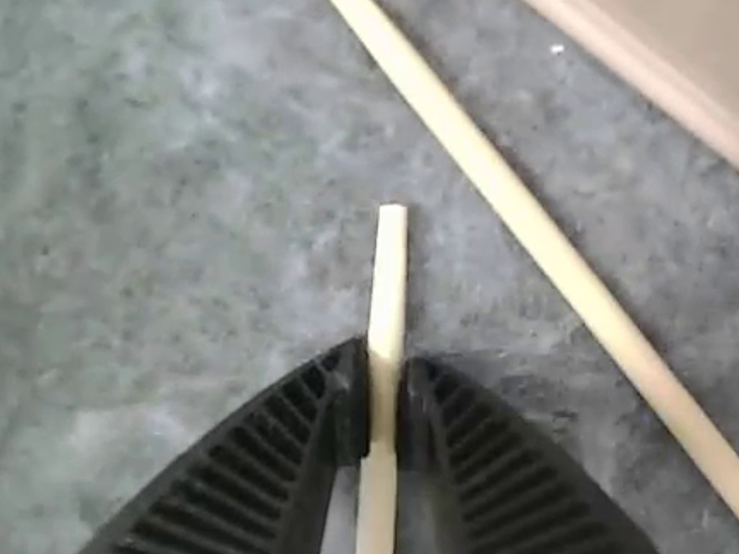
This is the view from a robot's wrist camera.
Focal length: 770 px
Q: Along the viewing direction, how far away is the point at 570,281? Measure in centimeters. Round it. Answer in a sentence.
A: From where the picture was taken, the point at 570,281 is about 12 cm away.
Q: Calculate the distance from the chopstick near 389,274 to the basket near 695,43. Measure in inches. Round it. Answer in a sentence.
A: The vector from the chopstick near 389,274 to the basket near 695,43 has a length of 2 in.
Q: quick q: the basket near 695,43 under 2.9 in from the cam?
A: No.
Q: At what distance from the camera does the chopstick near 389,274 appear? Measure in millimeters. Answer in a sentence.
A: Looking through the camera, the chopstick near 389,274 is about 122 mm away.
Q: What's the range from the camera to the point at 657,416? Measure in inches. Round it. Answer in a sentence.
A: Looking through the camera, the point at 657,416 is about 5 in away.
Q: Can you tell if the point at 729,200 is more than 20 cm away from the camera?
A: No.
